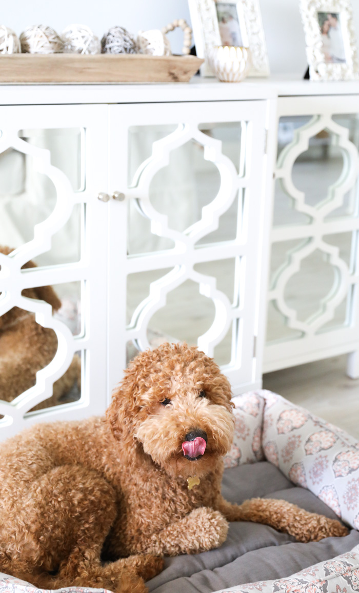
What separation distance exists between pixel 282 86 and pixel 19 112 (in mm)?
722

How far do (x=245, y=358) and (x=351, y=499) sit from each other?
0.52m

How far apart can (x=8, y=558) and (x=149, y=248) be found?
0.80 metres

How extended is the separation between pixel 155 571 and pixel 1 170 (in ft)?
2.69

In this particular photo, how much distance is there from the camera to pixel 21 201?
51.7 inches

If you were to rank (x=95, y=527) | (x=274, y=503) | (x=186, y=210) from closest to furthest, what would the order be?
(x=95, y=527)
(x=274, y=503)
(x=186, y=210)

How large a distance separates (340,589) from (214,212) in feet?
2.82

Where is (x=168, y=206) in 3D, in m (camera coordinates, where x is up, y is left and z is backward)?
(0.27, 0.03, -1.86)

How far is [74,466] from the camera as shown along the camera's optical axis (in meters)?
1.01

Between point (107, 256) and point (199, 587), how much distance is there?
691 millimetres

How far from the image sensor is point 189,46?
1.64m

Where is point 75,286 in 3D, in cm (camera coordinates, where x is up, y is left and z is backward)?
(2, 23, -135)

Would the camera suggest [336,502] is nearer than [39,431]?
No

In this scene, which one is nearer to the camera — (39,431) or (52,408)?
(39,431)

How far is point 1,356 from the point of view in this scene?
1349 mm

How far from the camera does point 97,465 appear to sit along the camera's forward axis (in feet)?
3.43

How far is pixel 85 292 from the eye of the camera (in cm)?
135

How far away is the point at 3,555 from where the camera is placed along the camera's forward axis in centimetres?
92

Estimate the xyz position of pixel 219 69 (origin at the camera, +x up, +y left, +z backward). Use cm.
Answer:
(59, -10, -158)

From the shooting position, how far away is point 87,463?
1.04 meters

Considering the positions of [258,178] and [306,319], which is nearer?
[258,178]

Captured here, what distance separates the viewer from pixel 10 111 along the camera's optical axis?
115 cm

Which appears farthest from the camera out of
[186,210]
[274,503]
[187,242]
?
[186,210]
